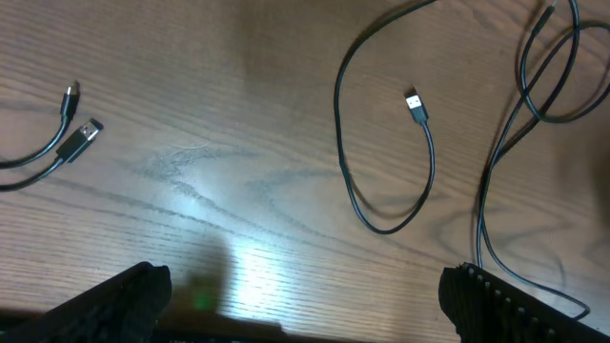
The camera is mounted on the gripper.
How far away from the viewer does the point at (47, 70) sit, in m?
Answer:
0.253 meters
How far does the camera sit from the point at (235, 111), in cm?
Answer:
28.8 centimeters
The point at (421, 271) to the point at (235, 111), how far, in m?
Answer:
0.279 meters
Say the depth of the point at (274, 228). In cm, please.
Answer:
32.1 centimeters
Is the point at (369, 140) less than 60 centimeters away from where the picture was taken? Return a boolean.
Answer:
true
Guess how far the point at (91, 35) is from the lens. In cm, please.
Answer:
25.4 centimeters
